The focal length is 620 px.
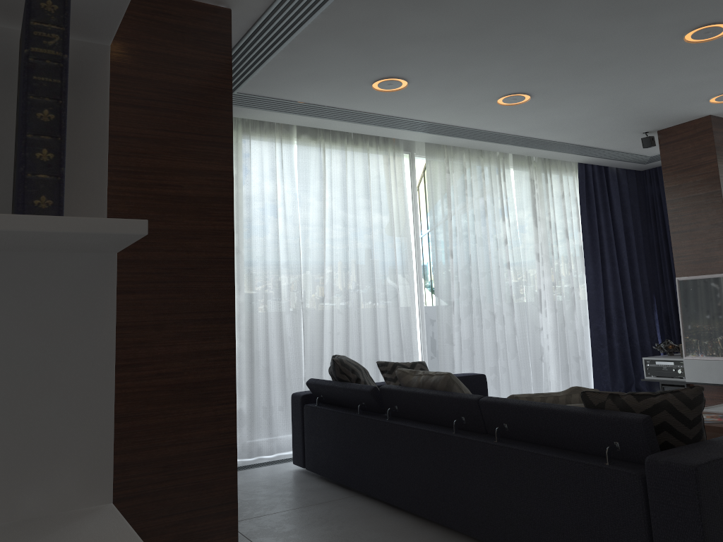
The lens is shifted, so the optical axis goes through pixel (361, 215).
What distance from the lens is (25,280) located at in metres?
0.83

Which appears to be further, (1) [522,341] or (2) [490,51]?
(1) [522,341]

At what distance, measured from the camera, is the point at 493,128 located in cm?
542

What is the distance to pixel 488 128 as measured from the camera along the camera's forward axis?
541cm

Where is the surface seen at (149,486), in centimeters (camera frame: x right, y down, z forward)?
(-88, 113, 259)

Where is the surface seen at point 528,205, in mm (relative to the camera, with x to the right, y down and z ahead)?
(1712, -106, 6395)

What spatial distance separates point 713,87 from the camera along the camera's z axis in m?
4.63

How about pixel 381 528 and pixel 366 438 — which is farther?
pixel 366 438

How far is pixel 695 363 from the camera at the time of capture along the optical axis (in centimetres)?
527

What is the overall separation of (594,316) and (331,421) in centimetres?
390

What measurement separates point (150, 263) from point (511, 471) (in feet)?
5.74

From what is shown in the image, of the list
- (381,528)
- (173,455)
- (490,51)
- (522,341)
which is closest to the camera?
(173,455)

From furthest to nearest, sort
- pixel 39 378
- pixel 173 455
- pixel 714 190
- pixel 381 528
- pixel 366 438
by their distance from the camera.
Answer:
pixel 714 190
pixel 366 438
pixel 381 528
pixel 173 455
pixel 39 378

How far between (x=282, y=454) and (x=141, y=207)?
2.69 m

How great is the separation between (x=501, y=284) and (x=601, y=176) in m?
1.99

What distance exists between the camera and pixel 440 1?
3.18 meters

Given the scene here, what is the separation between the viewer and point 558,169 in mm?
6680

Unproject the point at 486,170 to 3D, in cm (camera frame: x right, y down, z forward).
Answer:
(124, -45, 619)

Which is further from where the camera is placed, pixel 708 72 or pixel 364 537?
pixel 708 72

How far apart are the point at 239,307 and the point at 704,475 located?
3449mm

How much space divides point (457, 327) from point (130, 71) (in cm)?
381

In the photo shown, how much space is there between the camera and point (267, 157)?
502 centimetres

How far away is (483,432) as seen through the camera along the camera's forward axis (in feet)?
9.15
